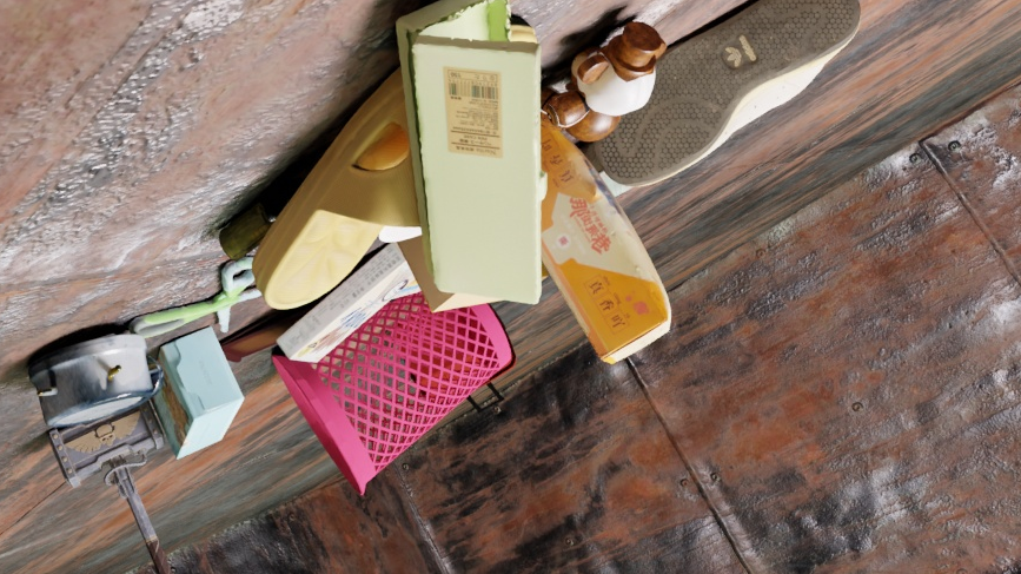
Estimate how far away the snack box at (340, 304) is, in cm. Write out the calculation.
Edges: (283, 352), (408, 264)
Real size ≈ 14.7 cm
Size in the image = √((408 - 283)² + (352 - 264)²) = 153 px
Focal length ≈ 1080 px
Depth = focal length · real size / size in the image = 1080 · 14.7 / 153 = 103.8 cm
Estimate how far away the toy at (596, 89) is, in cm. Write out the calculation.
Edges: (551, 124), (659, 35)
Real size ≈ 10.0 cm
Size in the image = √((659 - 551)² + (124 - 35)²) = 140 px
Depth = focal length · real size / size in the image = 1080 · 10.0 / 140 = 77.1 cm
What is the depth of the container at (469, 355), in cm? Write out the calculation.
Edges: (424, 309), (502, 375)
Real size ≈ 13.9 cm
Size in the image = √((502 - 424)² + (375 - 309)²) = 102 px
Depth = focal length · real size / size in the image = 1080 · 13.9 / 102 = 147.2 cm
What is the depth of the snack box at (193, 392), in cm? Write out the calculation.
Edges: (169, 341), (215, 443)
Real size ≈ 10.6 cm
Size in the image = √((215 - 169)² + (443 - 341)²) = 112 px
Depth = focal length · real size / size in the image = 1080 · 10.6 / 112 = 102.2 cm
